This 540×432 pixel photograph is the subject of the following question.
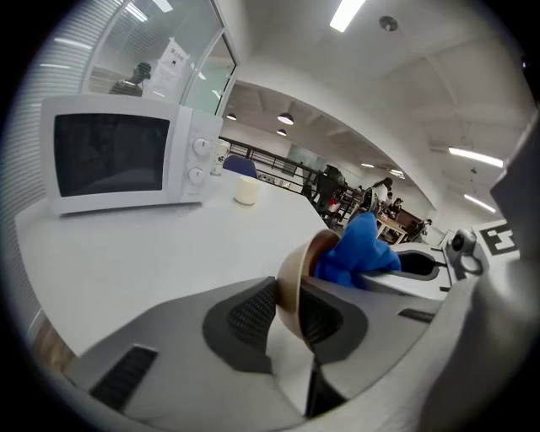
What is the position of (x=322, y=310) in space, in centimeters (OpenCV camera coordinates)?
(2.8, 6.1, 6.6)

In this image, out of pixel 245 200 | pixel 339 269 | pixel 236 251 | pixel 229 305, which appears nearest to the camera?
pixel 229 305

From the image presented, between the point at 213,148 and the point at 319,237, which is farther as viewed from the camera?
the point at 213,148

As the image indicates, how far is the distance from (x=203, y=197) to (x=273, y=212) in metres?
0.261

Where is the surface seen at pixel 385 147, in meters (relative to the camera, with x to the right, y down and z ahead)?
(2.401, -1.461, 2.147)

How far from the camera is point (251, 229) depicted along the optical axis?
0.350 meters

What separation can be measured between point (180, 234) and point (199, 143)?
0.208m

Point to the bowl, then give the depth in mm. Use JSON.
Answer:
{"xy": [298, 268], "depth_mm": 93}

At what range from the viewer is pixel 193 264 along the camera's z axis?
0.627 feet

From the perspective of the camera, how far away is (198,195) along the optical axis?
324 millimetres

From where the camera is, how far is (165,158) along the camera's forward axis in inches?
8.44

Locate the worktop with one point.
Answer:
[126, 252]

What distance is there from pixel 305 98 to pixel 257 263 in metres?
2.671

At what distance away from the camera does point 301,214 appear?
59.0 centimetres

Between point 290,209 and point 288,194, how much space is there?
0.802 ft

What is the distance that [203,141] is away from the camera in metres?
0.249

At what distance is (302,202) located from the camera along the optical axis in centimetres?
76.8

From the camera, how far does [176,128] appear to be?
19.6 cm

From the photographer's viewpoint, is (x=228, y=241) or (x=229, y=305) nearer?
(x=229, y=305)
